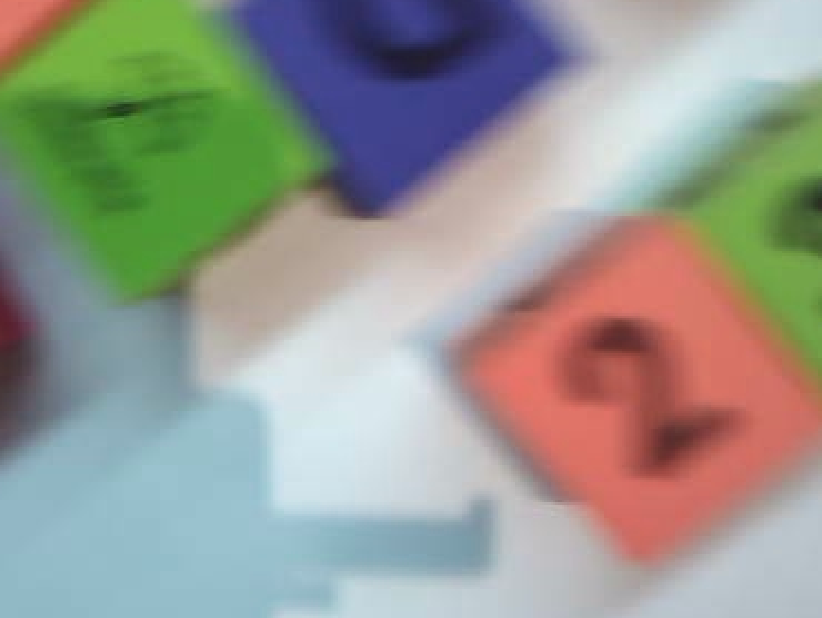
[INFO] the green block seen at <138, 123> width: 0.050 metres
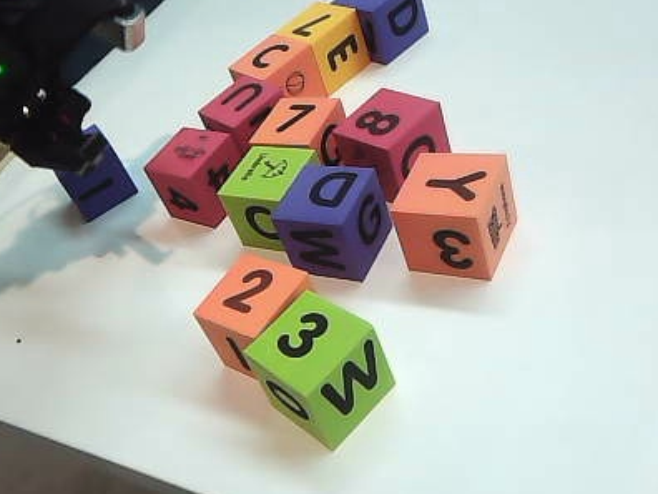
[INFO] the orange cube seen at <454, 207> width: 0.074 metres
